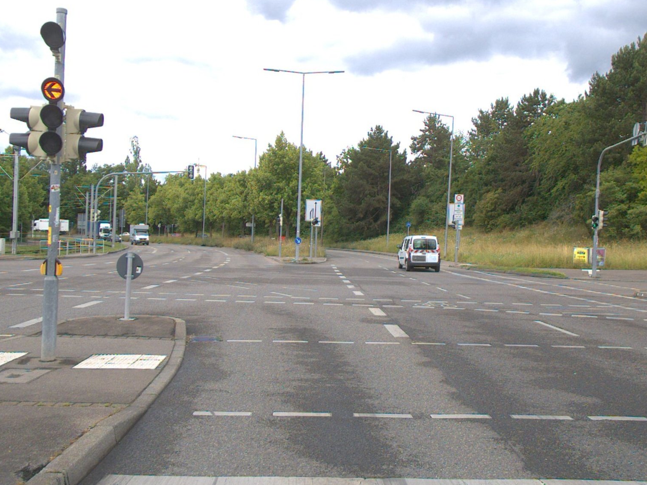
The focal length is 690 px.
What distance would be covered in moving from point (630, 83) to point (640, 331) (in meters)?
46.2

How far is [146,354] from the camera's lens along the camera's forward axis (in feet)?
28.2

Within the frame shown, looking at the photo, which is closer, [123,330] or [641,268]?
[123,330]

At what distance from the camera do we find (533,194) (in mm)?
72379

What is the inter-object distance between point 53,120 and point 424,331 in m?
6.56

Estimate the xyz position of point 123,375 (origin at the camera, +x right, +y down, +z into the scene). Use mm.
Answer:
(-2107, 1341, 7320)

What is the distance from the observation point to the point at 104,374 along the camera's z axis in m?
7.39

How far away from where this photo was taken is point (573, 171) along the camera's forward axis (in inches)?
2644

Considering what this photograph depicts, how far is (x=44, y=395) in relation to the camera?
639 cm

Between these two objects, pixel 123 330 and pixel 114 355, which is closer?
pixel 114 355

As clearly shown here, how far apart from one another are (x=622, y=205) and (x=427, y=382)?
45828 mm

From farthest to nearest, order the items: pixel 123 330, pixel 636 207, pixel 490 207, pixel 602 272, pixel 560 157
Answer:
pixel 490 207, pixel 560 157, pixel 636 207, pixel 602 272, pixel 123 330

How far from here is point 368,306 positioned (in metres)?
15.5

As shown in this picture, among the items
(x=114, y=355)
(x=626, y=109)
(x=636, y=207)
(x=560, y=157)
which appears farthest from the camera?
(x=560, y=157)

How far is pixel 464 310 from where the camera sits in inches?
595

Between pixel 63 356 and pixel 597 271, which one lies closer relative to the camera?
pixel 63 356

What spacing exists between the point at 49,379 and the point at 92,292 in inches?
465

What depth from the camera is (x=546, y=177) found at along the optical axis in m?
67.7

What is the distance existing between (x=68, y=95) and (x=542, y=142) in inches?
2328

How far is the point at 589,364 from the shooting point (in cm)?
860

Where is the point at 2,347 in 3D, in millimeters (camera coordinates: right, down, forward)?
(-4137, 1286, 8979)

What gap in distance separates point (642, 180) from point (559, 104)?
21.8 metres

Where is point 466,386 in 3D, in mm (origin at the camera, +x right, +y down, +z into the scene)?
(1509, 1447, 7259)
